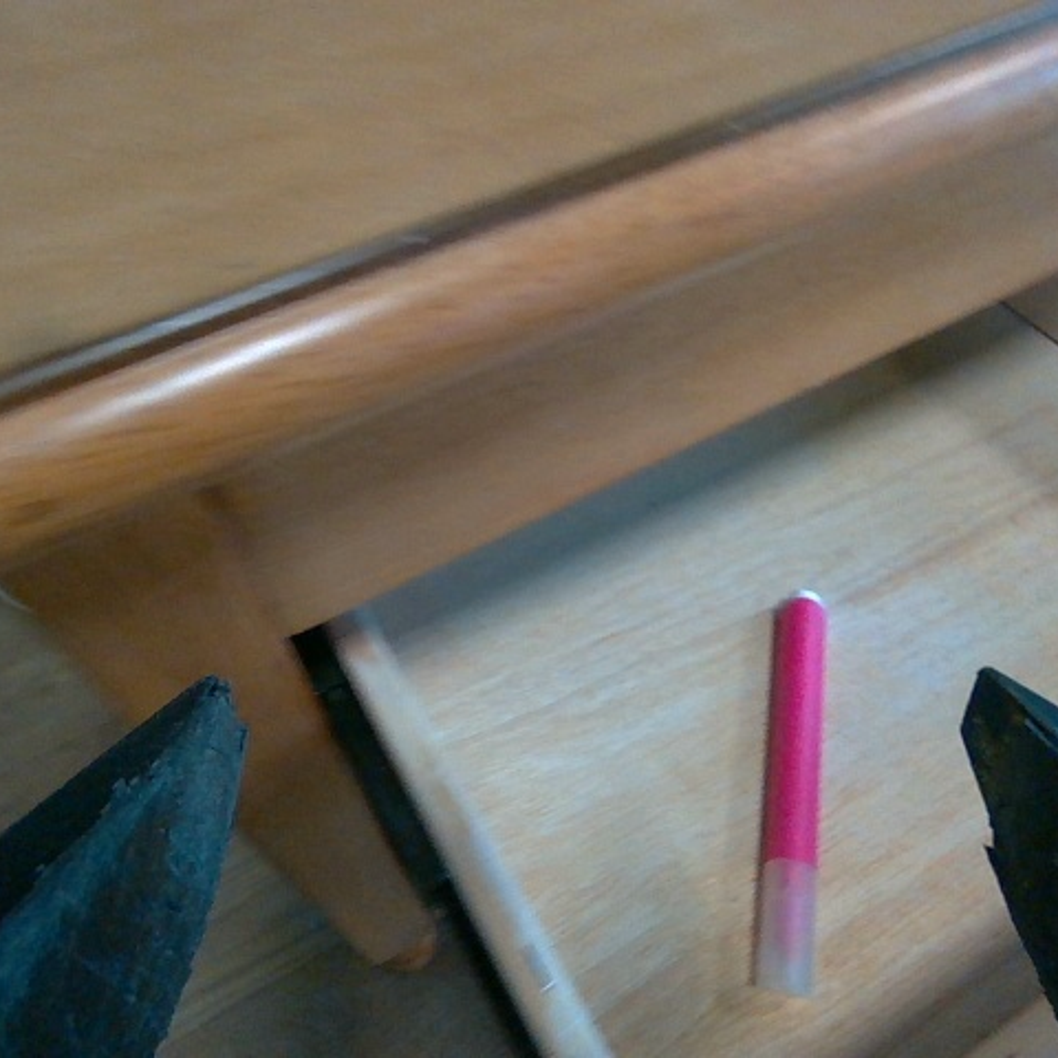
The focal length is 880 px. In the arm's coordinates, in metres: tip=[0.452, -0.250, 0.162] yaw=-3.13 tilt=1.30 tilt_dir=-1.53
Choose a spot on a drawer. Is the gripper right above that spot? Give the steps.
Drawer: at (981, 508)
Spot straight below the gripper: (581, 1012)
Gap right in the picture: about 0.172 m
Gap up in the picture: about 0.200 m
Picture right, in the arm's axes = (cos(yaw), sin(yaw)) = (cos(-3.13), sin(-3.13)) = (-1.000, -0.012)
Picture up, in the arm's axes = (-sin(yaw), cos(yaw)) = (0.012, -1.000)
Move = gap right * picture right + gap up * picture up = 0.172 * (-1.000, -0.012) + 0.200 * (0.012, -1.000) = (-0.170, -0.202) m
New position = tip + move = (0.452, -0.250) + (-0.170, -0.202) = (0.282, -0.452) m
Length of the move = sqrt((-0.170)^2 + (-0.202)^2) = 0.264 m
Lined up (within 0.02 m)? 0.264 >= 0.02, so no
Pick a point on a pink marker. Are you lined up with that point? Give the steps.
Pink marker: at (801, 622)
Spot straight below the gripper: (581, 1012)
Gap right in the picture: about 0.086 m
Gap up in the picture: about 0.141 m
Picture right, in the arm's axes = (cos(yaw), sin(yaw)) = (cos(-3.13), sin(-3.13)) = (-1.000, -0.012)
Picture up, in the arm's axes = (-sin(yaw), cos(yaw)) = (0.012, -1.000)
Move = gap right * picture right + gap up * picture up = 0.086 * (-1.000, -0.012) + 0.141 * (0.012, -1.000) = (-0.084, -0.142) m
New position = tip + move = (0.452, -0.250) + (-0.084, -0.142) = (0.368, -0.392) m
Length of the move = sqrt((-0.084)^2 + (-0.142)^2) = 0.165 m
Lined up (within 0.02 m)? 0.165 >= 0.02, so no
